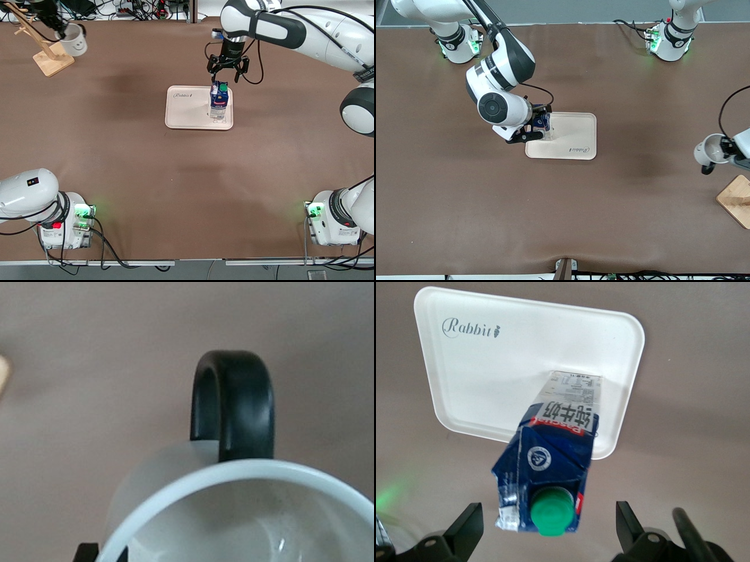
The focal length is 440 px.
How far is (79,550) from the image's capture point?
0.151m

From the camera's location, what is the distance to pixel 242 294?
1.350ft

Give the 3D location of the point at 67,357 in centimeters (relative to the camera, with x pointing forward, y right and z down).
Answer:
(40.6, -11.4, -6.1)

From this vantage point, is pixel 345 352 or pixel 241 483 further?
pixel 345 352

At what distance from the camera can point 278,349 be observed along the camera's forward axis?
0.423 meters

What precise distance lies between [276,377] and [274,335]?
0.039m

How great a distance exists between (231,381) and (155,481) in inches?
1.46

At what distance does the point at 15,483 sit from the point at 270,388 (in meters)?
0.356

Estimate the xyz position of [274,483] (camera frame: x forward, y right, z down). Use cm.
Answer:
(17.9, 3.4, 2.4)

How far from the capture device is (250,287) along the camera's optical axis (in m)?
0.411

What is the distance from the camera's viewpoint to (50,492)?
0.426 metres

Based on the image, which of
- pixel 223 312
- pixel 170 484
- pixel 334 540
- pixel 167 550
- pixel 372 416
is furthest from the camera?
pixel 372 416

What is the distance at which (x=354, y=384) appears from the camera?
435 mm

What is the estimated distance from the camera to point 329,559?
171 mm

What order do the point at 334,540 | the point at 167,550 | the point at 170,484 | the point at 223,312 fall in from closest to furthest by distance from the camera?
1. the point at 170,484
2. the point at 334,540
3. the point at 167,550
4. the point at 223,312

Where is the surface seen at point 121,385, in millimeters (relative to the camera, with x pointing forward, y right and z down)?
(415, -63, -35)

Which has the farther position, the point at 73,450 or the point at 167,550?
the point at 73,450

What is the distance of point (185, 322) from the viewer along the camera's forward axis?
41.1 centimetres

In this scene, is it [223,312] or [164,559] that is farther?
[223,312]

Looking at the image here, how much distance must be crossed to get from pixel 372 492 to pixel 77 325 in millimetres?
329

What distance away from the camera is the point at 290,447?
17.31 inches

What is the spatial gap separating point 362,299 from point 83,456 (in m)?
0.299

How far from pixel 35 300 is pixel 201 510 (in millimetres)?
295
